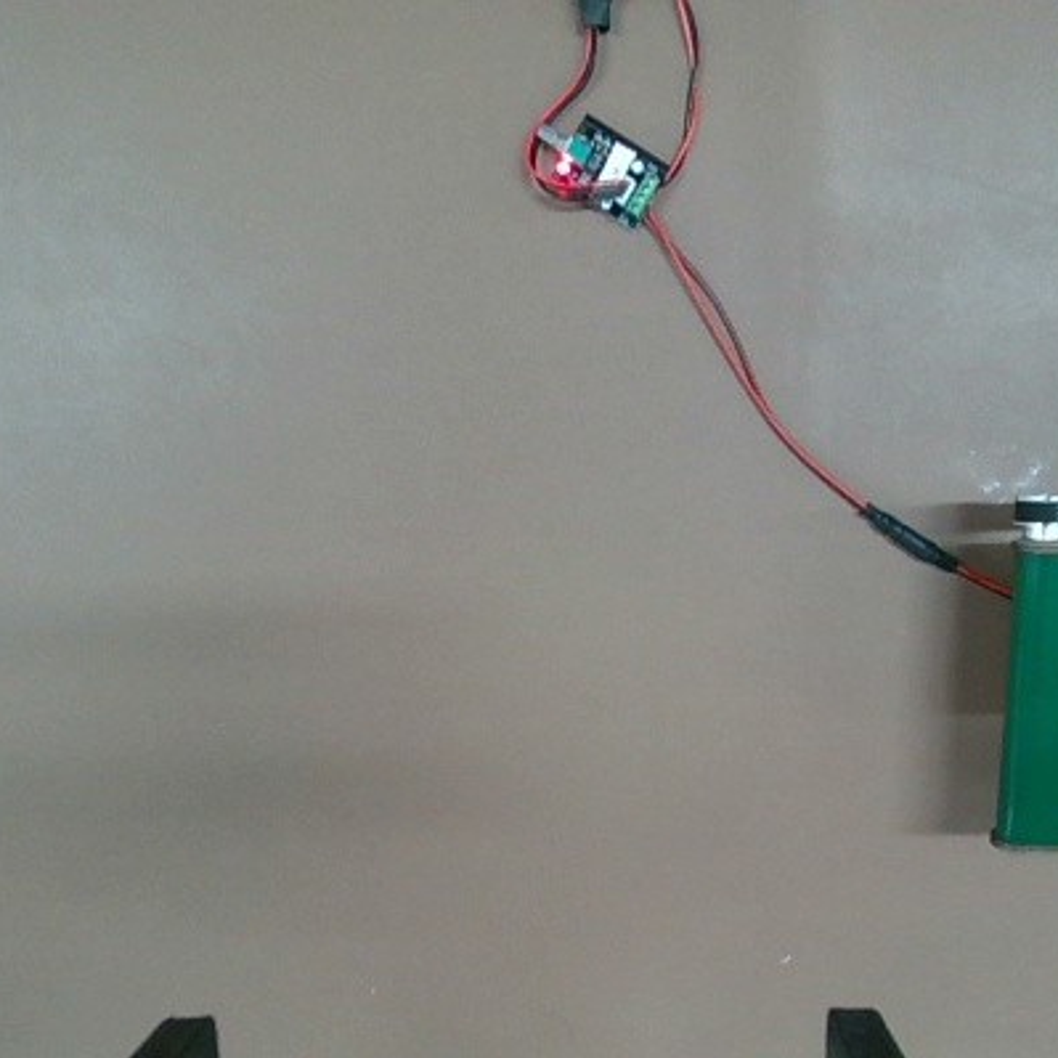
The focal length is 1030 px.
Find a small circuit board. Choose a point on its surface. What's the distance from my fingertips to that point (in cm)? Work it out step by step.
Where the fingertips would meet: pixel (529, 1036), depth: about 16.4 cm
Small circuit board: pixel (605, 157), depth: about 50.7 cm
Ahead = object depth - fingertip depth = 50.7 - 16.4 = 34.3 cm
Right of the fingertips: about 1.6 cm
Down from the fingertips: about -30.5 cm
Total distance = sqrt(ahead^2 + right^2 + down^2) = sqrt(34.3^2 + 1.6^2 + (-30.5)^2) = 45.9 cm
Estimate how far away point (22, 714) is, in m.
0.585
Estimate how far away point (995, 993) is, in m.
0.616
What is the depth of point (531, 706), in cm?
58.1
